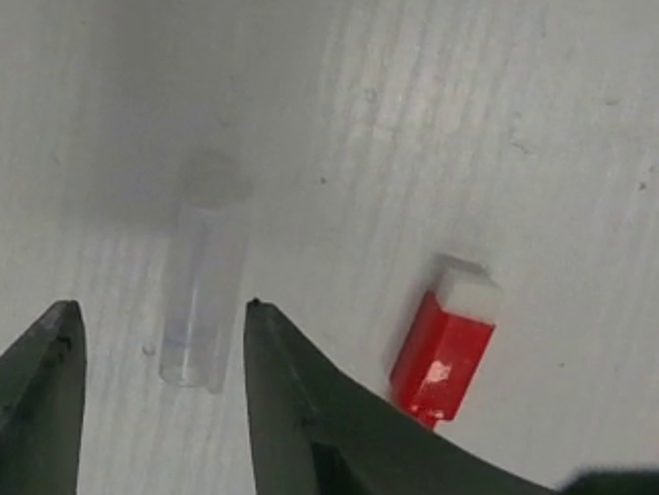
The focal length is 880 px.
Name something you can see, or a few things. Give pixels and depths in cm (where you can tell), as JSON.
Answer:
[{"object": "clear cap", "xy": [201, 274]}, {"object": "red cap", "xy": [445, 343], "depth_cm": 19.0}]

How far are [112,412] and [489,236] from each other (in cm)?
9.2

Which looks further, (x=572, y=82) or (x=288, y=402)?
(x=572, y=82)

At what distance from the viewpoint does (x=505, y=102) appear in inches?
7.23

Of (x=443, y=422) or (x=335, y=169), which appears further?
(x=443, y=422)

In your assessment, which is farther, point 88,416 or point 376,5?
point 88,416

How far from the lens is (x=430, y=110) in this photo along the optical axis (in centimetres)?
18.2

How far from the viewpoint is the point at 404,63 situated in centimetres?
17.8

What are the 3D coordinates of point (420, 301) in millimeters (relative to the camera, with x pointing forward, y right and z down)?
(197, 19, 11)

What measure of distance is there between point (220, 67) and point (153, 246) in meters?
0.041

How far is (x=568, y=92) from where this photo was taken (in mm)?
184

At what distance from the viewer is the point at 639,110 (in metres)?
0.188

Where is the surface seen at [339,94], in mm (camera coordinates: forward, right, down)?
(179, 1, -31)

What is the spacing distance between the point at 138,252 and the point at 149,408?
0.125 ft

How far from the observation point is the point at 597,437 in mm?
213

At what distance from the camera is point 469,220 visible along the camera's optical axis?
0.628ft

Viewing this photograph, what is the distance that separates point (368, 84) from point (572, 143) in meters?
0.044

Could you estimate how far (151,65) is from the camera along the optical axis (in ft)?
0.565
